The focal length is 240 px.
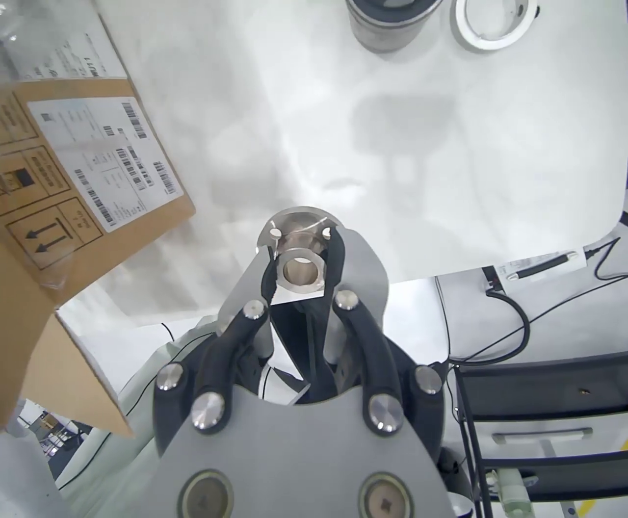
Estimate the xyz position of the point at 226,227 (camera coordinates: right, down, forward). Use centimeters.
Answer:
(-9.2, -2.6, 27.7)

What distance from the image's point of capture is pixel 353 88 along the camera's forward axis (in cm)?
17.6

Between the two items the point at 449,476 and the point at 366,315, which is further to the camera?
the point at 449,476

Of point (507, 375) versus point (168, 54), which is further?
point (507, 375)

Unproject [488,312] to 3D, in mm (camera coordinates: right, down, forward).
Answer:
(725, 246, 870)

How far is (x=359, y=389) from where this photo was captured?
6.2 cm

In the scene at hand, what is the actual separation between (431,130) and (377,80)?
57mm

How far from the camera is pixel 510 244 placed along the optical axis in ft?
0.667

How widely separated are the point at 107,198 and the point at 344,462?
0.757 ft

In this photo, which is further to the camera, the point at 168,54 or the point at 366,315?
the point at 168,54

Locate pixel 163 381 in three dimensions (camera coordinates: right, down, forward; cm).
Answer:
(-4.1, 3.9, 6.7)

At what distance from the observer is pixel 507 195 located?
0.184 meters

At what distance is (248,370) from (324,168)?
7.15 inches

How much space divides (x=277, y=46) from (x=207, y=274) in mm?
271

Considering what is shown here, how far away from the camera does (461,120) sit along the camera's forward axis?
167 mm

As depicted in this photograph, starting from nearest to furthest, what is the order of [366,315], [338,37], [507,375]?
[366,315] < [338,37] < [507,375]

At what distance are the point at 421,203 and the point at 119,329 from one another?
0.606 m

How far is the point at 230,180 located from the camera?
9.66 inches

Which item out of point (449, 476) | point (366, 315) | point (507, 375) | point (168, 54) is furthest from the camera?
point (449, 476)

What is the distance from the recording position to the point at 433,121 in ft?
0.567

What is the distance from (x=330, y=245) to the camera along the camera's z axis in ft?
0.396

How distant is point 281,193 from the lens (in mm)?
237

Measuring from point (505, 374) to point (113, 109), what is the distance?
1.427 m
